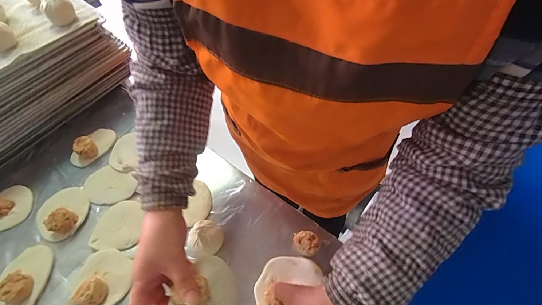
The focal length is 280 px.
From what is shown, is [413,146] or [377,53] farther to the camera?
[413,146]

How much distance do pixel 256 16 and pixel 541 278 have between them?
2.026ft

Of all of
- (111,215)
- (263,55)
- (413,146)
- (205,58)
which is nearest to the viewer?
(263,55)

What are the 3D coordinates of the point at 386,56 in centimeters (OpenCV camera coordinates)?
(7.8, -6.5, 18.9)

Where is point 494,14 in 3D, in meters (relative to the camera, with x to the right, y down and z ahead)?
(0.129, -0.079, 0.161)

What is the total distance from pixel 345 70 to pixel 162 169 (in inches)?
9.55

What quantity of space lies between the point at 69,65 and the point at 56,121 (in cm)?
12.4

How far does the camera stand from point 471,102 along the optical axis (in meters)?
0.224

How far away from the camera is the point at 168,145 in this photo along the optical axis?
34.4 cm

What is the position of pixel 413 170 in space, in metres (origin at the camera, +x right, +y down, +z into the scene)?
(0.150, 0.019, 0.295)

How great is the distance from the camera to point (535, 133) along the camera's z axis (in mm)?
217

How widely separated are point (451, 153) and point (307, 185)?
14.07 inches

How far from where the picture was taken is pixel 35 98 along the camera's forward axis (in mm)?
549

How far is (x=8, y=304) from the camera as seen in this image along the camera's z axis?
0.423 metres

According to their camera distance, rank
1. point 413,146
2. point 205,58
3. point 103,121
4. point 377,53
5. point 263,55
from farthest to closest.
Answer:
point 103,121 > point 413,146 > point 205,58 > point 263,55 > point 377,53

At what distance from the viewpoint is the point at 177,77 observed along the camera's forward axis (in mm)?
347

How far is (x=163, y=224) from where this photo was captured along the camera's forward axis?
328mm

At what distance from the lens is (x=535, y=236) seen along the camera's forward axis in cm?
52.7

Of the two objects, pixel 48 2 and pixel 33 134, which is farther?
pixel 33 134

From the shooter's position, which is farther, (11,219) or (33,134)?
(33,134)

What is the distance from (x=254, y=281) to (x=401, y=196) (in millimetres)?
265

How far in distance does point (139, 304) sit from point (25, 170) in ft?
1.469

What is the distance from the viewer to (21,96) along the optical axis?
1.737 feet
